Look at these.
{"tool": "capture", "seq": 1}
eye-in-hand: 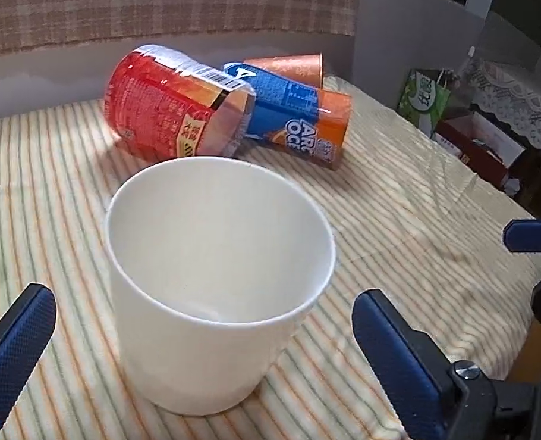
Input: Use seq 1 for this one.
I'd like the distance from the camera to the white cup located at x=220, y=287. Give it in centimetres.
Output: roughly 16.8 centimetres
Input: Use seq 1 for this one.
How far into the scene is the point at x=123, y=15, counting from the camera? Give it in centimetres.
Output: roughly 30.7 centimetres
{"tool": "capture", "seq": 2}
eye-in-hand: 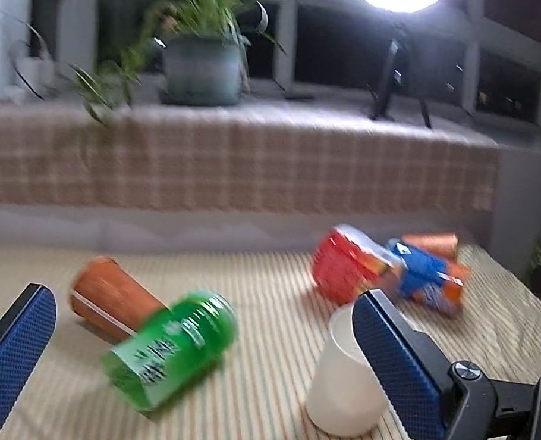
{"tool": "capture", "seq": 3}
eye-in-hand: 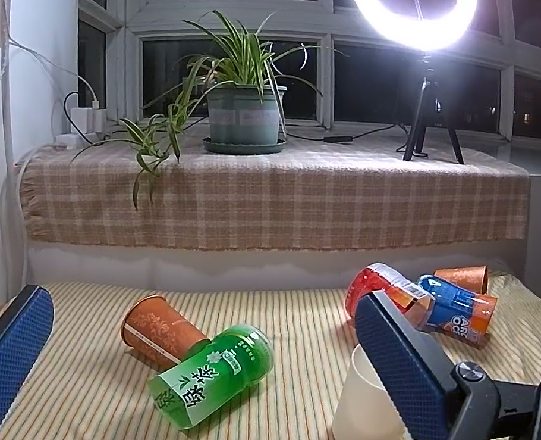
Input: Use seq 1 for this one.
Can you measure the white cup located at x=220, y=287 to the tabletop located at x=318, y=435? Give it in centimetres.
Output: roughly 8.9 centimetres
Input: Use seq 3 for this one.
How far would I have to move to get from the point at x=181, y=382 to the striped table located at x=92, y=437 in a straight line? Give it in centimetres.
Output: roughly 10.1 centimetres
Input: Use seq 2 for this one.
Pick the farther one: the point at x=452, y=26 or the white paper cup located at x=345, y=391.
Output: the point at x=452, y=26
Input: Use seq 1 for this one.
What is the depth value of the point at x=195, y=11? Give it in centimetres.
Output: roughly 35.7 centimetres
